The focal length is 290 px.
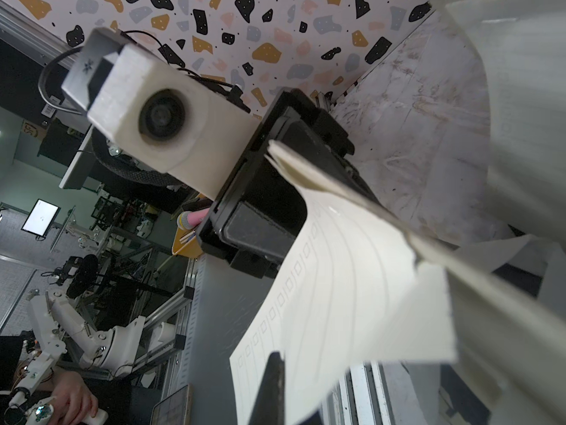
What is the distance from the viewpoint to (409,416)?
284 mm

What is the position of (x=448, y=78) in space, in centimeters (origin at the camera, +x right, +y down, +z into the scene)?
(23.9, -18.0, 40.7)

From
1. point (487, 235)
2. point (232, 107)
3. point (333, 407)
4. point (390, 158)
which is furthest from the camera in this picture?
point (390, 158)

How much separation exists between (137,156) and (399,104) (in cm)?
45.9

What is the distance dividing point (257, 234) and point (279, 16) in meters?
0.573

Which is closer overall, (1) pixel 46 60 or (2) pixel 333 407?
(2) pixel 333 407

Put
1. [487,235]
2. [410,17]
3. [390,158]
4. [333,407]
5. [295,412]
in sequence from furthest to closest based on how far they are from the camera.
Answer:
[410,17]
[390,158]
[333,407]
[487,235]
[295,412]

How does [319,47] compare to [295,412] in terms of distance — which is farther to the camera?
[319,47]

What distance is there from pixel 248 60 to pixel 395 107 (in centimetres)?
34.7

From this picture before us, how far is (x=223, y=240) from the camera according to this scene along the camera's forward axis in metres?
0.151

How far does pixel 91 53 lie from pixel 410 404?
35.0 cm

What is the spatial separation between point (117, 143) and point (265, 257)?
8.1 cm

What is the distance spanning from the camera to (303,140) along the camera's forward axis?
144mm

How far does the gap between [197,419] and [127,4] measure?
29.26 inches

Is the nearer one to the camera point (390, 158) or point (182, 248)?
point (390, 158)

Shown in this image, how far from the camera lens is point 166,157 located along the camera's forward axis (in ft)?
0.370

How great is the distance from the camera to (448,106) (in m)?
0.388

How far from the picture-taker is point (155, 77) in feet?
0.304

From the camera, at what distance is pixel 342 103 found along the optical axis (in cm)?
59.8

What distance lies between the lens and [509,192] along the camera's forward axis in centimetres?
17.6

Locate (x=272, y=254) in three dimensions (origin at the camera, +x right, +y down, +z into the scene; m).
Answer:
(-0.005, 0.019, 0.143)

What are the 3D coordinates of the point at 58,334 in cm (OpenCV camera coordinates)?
(-60.1, 30.4, 78.8)

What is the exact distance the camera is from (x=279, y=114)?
16.2cm
